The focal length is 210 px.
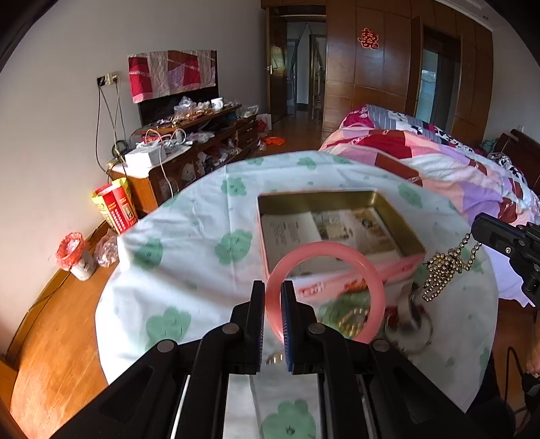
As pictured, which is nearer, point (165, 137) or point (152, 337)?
point (152, 337)

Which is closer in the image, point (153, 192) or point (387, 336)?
point (387, 336)

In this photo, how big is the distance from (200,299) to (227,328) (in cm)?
14.2

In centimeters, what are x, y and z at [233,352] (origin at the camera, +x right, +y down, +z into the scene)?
(-1.4, 4.9, 6.6)

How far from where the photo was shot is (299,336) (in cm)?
7.3

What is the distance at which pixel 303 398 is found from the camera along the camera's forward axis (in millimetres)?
126

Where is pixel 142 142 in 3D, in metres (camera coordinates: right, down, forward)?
(-0.837, -0.522, 1.149)

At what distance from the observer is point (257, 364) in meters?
0.06

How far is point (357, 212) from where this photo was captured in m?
0.33

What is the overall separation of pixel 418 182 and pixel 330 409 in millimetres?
687

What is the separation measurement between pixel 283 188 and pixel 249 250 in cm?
16.3

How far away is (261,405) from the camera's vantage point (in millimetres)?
120

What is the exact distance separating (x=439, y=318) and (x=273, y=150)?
7.285 feet

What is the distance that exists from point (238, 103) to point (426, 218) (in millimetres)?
1805

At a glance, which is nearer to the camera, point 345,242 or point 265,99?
point 345,242

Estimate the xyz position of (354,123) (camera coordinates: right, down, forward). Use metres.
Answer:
(0.533, -0.615, 1.168)

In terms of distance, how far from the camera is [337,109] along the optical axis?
8.815ft

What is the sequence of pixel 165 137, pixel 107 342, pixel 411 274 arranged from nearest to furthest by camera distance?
pixel 107 342
pixel 411 274
pixel 165 137

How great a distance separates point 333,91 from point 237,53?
1445 mm

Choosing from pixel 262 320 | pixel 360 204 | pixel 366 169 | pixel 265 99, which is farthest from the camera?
pixel 265 99

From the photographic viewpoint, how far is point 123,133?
110.5 cm

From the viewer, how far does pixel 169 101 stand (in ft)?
4.17

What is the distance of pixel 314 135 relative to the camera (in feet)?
9.35
